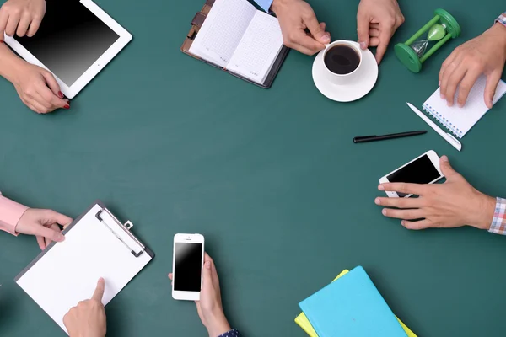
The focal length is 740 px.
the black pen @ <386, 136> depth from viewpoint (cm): 139.7
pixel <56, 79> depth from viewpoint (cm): 147.2
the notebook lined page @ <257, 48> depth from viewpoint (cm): 144.7
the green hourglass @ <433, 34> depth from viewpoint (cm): 139.1
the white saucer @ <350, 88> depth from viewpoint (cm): 141.0
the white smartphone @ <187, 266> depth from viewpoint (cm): 137.6
